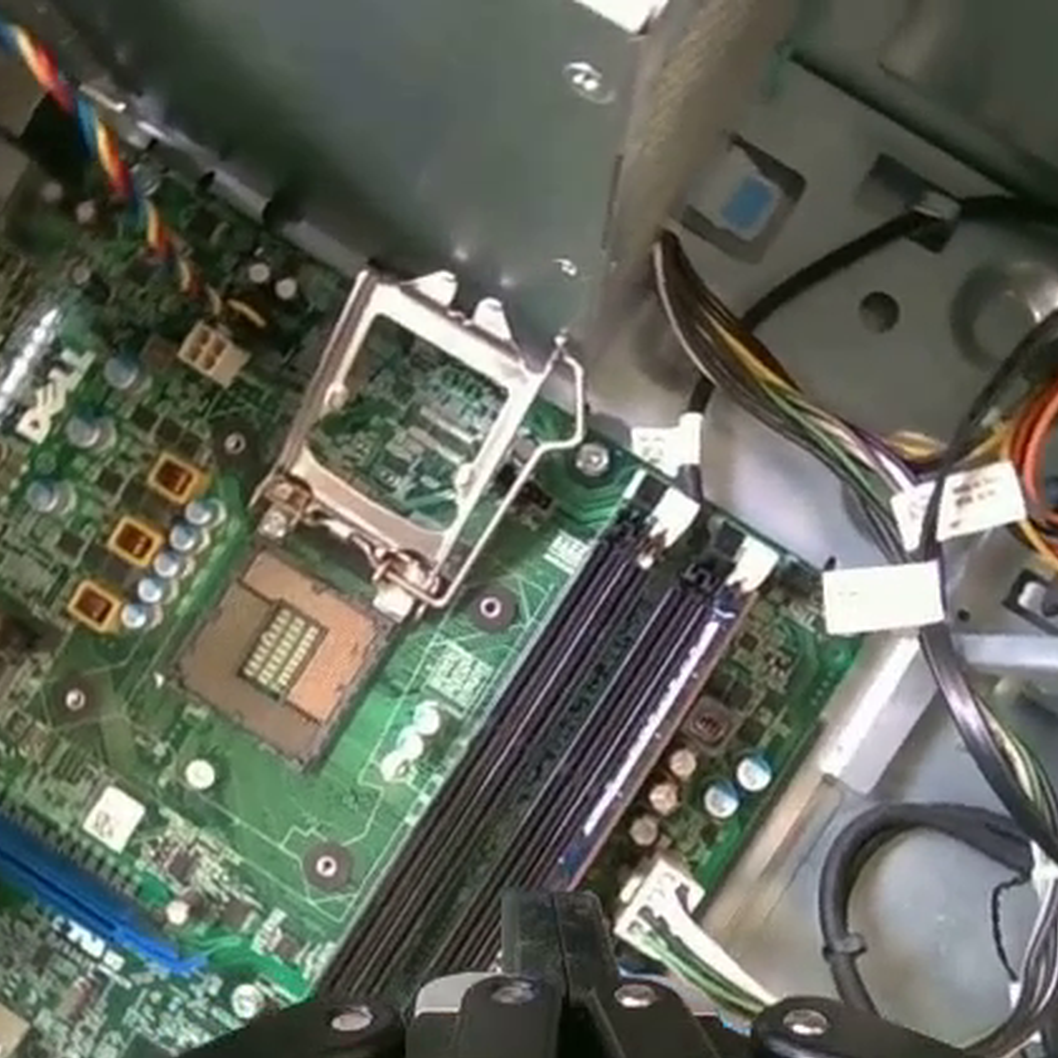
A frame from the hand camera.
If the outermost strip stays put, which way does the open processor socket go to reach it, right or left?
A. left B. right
B
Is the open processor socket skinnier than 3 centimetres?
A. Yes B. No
B
